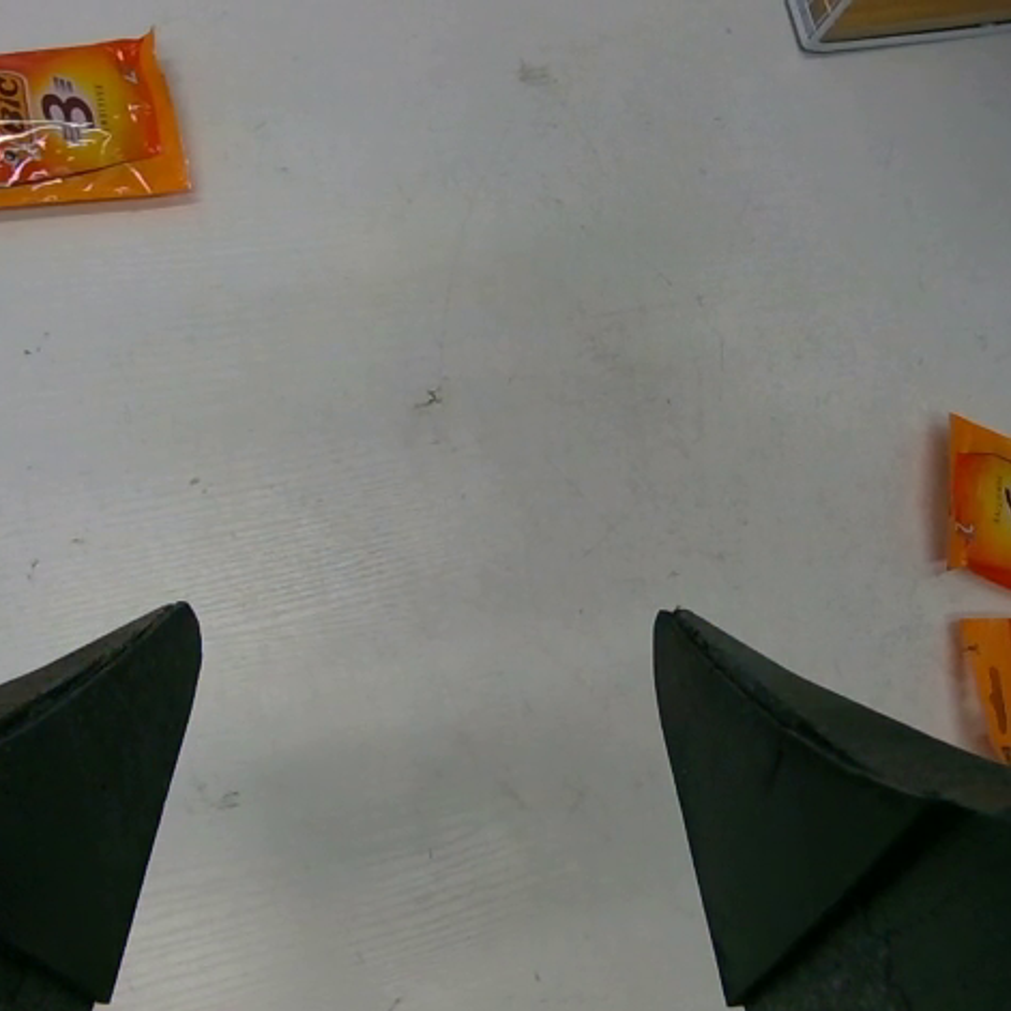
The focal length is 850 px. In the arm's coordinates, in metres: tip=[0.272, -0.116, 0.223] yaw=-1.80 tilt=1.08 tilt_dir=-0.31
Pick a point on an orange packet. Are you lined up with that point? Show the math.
Orange packet: at (39, 127)
Where the gripper would land, going straight down: (377, 659)
Gap right in the picture: about -0.146 m
Gap up in the picture: about 0.213 m
Picture right, in the arm's axes = (cos(yaw), sin(yaw)) = (cos(-1.80), sin(-1.80)) = (-0.227, -0.974)
Picture up, in the arm's axes = (-sin(yaw), cos(yaw)) = (0.974, -0.227)
Move = gap right * picture right + gap up * picture up = -0.146 * (-0.227, -0.974) + 0.213 * (0.974, -0.227) = (0.241, 0.094) m
Goal = tip + move = (0.272, -0.116) + (0.241, 0.094) = (0.513, -0.022) m
Distance to move = sqrt(0.241^2 + 0.094^2) = 0.259 m
Lined up (within 0.02 m)? 0.259 >= 0.02, so no
